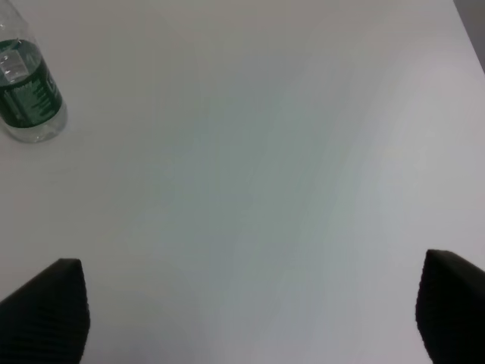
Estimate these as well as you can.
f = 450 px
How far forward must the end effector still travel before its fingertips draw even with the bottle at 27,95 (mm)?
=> Approx. 250 mm.
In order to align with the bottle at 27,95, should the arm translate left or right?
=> Left for the bottle at 27,95.
